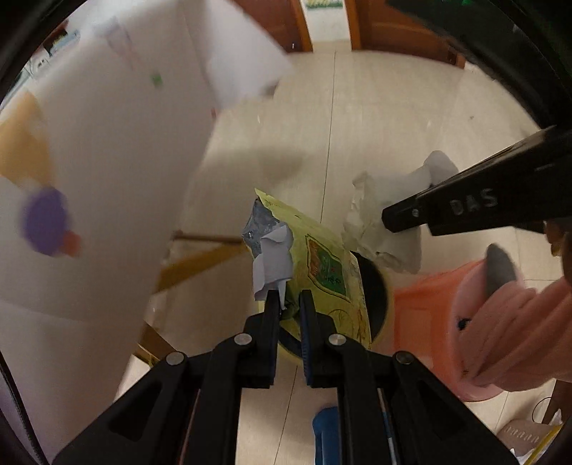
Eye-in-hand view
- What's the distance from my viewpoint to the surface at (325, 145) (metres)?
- 0.746 m
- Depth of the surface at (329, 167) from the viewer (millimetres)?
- 705 mm
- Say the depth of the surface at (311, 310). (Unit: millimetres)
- 97 mm
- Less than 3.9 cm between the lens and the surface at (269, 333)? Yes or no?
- no
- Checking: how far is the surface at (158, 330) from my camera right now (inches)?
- 26.4 in
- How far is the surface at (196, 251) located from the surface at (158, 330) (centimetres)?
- 33.9 cm
